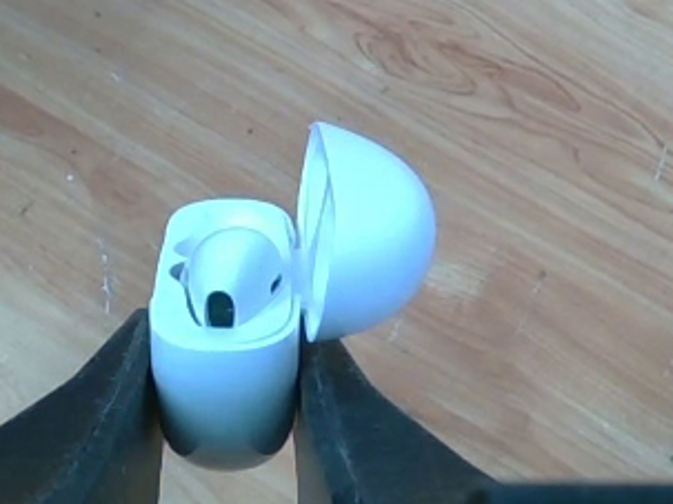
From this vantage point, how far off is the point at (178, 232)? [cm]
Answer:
12.5cm
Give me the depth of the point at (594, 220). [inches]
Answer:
11.6in
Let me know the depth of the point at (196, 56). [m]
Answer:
0.297m
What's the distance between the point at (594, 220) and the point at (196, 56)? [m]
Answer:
0.146m
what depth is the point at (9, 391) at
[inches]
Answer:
9.7in
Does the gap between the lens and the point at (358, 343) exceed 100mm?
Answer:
yep
